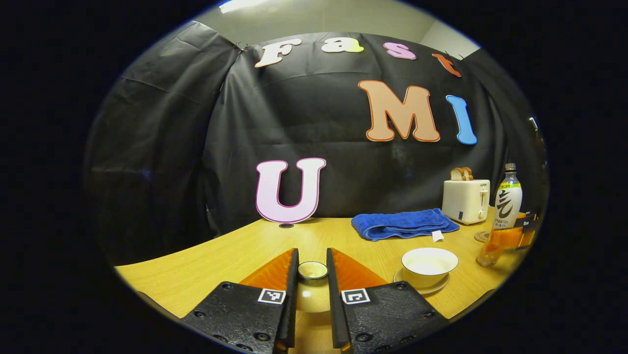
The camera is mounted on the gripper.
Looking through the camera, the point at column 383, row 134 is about 552 mm away.
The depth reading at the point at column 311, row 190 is 620 mm.
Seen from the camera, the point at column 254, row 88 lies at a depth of 688 mm.
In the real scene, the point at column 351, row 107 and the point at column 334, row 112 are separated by 74 mm, point to point.
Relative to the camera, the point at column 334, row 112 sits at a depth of 596 mm.
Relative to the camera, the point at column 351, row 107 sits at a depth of 579 mm.
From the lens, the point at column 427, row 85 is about 497 mm away.
